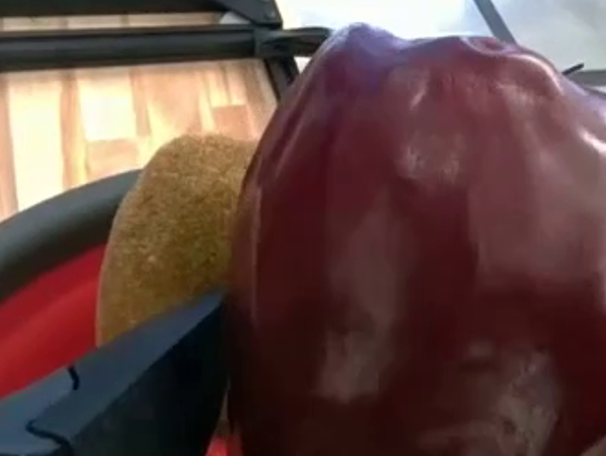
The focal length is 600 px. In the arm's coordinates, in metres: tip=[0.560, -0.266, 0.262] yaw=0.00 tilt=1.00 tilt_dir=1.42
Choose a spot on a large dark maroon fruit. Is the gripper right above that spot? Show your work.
Large dark maroon fruit: at (454, 258)
Spot straight below the gripper: (432, 319)
Offset right in the image ≈ -0.009 m (measured in the arm's xy plane; from this camera angle, the point appears right of the landing spot)
Offset up in the image ≈ -0.008 m (measured in the arm's xy plane; from this camera angle, the point appears above the landing spot)
Image right, in the arm's axes = (cos(yaw), sin(yaw)) = (cos(0.00), sin(0.00)) = (1.000, 0.000)
Image up, in the arm's axes = (-sin(yaw), cos(yaw)) = (0.000, 1.000)
Move = offset right * image right + offset up * image up = -0.009 * (1.000, 0.000) + (-0.008) * (0.000, 1.000) = (-0.009, -0.008) m
Goal = tip + move = (0.560, -0.266) + (-0.009, -0.008) = (0.551, -0.274) m
Length of the move = sqrt((-0.009)^2 + (-0.008)^2) = 0.012 m
Lined up (within 0.02 m)? 0.012 < 0.02, so yes
